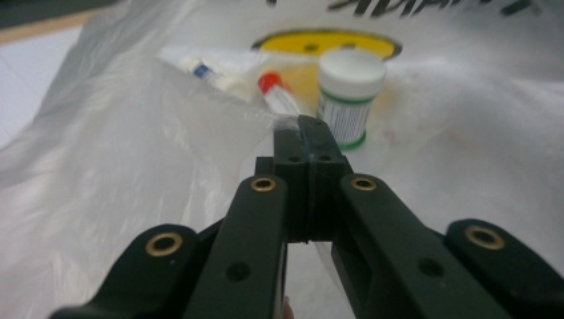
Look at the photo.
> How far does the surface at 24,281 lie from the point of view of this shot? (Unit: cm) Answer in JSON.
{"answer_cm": 12.8}
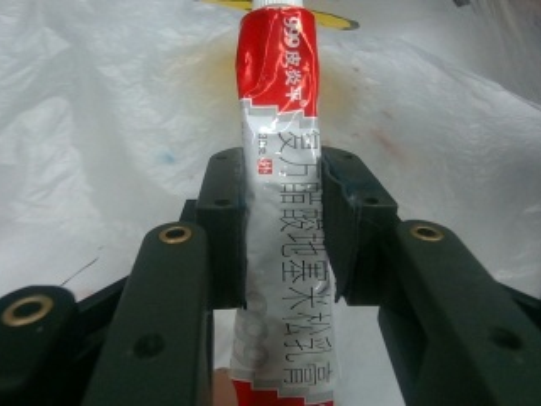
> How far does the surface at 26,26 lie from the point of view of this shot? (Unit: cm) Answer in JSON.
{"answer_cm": 25.8}
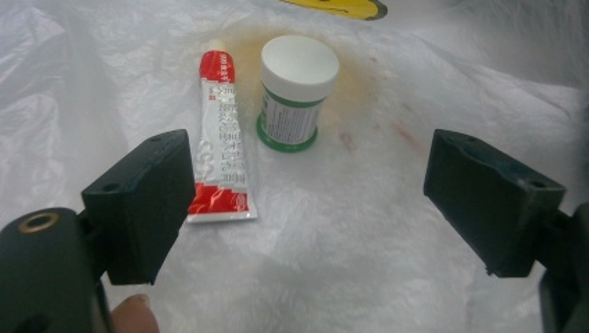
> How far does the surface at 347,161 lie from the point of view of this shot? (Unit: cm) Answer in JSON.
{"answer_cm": 18.8}
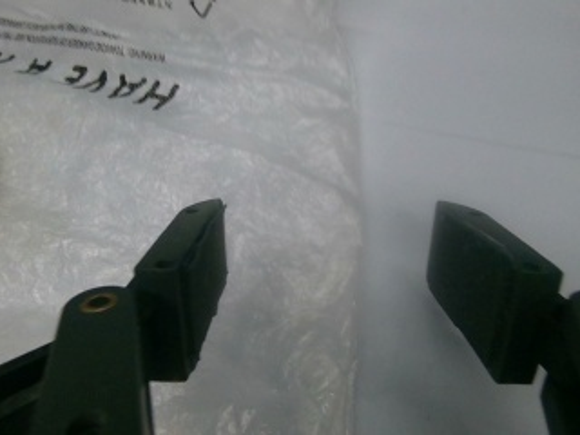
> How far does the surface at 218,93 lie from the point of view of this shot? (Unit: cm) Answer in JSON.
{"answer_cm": 15.3}
